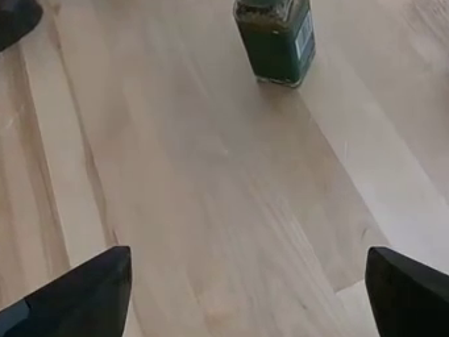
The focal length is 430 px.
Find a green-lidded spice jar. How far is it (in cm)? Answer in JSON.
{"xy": [273, 15], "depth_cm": 28.0}
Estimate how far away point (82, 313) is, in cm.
7.4
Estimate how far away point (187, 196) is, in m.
0.348
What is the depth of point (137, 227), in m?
0.353
